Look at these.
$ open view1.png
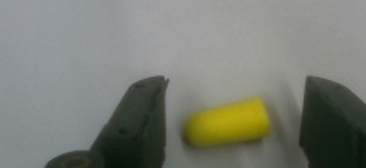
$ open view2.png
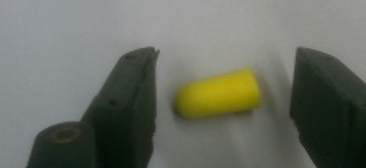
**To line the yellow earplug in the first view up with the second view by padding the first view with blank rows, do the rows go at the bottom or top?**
Bottom.

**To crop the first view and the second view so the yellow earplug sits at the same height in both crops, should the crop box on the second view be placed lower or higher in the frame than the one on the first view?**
Higher.

